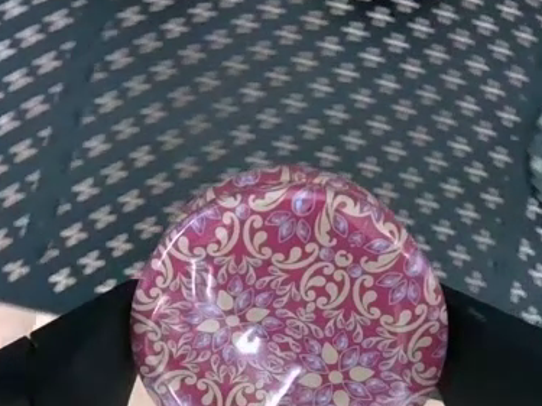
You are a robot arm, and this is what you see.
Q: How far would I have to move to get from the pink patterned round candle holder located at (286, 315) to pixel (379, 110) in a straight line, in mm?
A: 111 mm
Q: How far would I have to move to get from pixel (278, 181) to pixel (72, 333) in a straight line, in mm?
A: 44 mm
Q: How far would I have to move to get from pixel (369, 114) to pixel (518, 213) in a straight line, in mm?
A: 67 mm
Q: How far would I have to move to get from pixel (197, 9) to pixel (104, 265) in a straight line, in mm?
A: 98 mm
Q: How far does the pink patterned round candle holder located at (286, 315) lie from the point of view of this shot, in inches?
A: 3.5 in
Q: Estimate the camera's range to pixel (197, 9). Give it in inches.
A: 6.7 in
